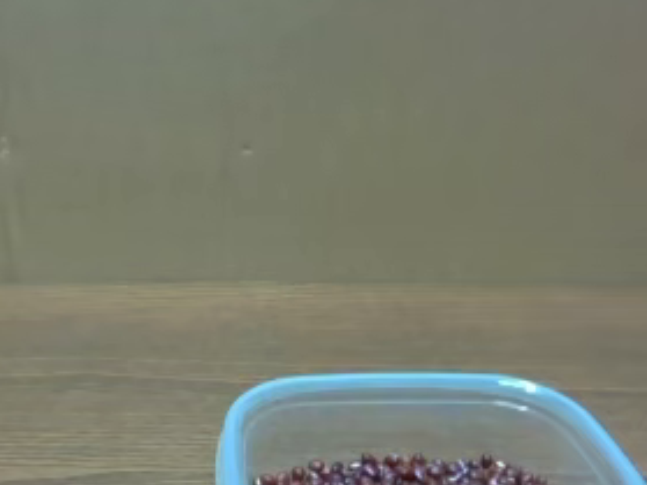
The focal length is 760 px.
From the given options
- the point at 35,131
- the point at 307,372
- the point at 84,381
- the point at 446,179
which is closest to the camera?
the point at 84,381

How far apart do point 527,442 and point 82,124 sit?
394mm

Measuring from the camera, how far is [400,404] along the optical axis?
354 millimetres

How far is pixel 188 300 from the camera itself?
0.59m

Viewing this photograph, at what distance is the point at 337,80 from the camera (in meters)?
0.58

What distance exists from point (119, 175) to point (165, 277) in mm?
94

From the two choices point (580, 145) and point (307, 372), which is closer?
point (307, 372)

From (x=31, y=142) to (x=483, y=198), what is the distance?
0.36 m

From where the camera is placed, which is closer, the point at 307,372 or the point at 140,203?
the point at 307,372

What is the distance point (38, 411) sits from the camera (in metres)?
0.43

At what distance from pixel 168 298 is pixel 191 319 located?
4.3 cm

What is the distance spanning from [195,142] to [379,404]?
304 millimetres

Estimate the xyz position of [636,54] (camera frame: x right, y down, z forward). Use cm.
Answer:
(22.2, -13.4, 60.2)

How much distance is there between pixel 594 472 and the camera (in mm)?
319

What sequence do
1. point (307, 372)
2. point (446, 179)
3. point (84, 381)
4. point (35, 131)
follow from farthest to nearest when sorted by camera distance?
point (446, 179), point (35, 131), point (307, 372), point (84, 381)

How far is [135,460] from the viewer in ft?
1.30

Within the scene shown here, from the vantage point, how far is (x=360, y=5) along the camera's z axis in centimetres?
56.5

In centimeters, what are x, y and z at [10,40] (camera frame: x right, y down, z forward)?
(-23.1, -15.0, 54.0)

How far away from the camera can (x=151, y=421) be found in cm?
43.4

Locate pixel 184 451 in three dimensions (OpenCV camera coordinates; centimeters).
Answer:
(-7.7, 11.6, 40.7)

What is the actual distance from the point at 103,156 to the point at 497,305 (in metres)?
0.33

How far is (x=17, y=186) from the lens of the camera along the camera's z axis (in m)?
0.58

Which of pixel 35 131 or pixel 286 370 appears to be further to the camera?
pixel 35 131
